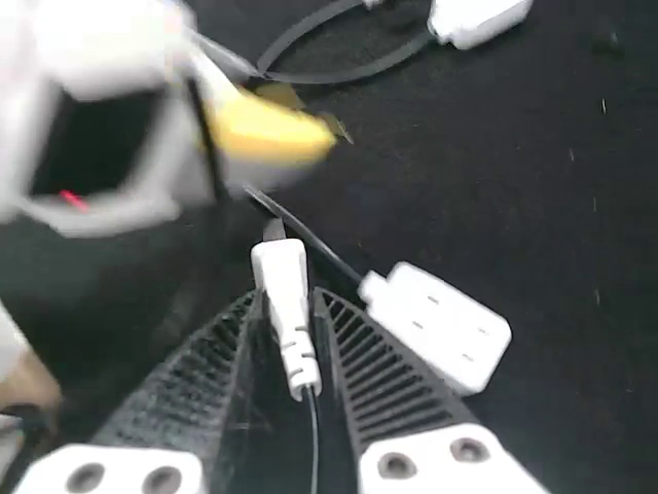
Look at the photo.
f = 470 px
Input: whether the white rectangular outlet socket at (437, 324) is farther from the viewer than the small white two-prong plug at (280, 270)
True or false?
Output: True
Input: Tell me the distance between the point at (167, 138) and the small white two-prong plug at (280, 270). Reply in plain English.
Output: The distance is about 4.6 cm.
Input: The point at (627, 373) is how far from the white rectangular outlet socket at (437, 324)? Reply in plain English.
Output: My estimate is 8.1 cm.
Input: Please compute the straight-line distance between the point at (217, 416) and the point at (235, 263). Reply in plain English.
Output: Somewhere around 12.3 cm.
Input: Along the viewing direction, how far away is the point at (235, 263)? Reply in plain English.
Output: Estimated at 20.4 cm.
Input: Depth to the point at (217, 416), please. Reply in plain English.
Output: It's 8.5 cm away.
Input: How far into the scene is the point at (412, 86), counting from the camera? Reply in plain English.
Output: 24.9 cm, roughly.
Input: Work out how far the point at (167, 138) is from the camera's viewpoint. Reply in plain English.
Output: 10.3 cm from the camera.
